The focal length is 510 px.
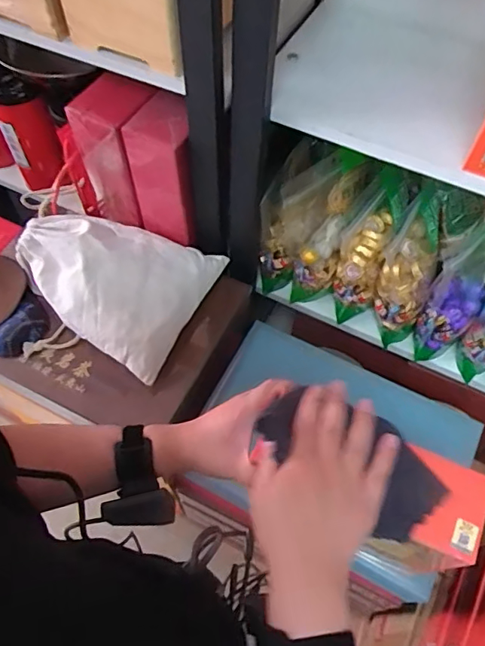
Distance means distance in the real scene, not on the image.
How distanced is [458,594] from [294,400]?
0.443 metres

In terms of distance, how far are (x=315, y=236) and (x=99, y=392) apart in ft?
1.230

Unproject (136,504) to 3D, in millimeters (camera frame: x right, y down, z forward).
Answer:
(-104, 179, 502)

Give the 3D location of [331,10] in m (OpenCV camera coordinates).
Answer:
(0.112, -0.392, 0.640)

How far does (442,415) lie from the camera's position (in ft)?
2.312

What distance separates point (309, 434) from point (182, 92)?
41.0 centimetres

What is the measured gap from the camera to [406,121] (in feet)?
2.008

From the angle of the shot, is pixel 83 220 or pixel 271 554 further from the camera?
pixel 83 220

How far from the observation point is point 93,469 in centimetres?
50.4

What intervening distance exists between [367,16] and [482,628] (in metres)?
0.747

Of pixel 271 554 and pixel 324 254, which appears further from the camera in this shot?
pixel 324 254

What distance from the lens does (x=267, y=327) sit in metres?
0.764

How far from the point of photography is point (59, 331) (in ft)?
2.314

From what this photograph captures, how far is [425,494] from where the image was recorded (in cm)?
44.5

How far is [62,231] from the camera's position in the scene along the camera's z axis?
71.4cm

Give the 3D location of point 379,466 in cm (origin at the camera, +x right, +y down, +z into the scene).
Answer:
(11.7, 12.3, 43.8)

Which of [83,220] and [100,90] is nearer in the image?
[100,90]

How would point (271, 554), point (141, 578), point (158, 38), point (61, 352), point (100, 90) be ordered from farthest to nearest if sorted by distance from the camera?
point (61, 352) > point (100, 90) > point (158, 38) > point (141, 578) > point (271, 554)

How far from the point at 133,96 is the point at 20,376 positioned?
393mm

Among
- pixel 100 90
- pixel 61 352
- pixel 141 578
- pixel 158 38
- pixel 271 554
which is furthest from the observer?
pixel 61 352

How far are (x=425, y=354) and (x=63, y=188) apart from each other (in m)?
0.629

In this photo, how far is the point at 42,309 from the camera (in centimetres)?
72.6

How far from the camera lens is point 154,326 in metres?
0.657
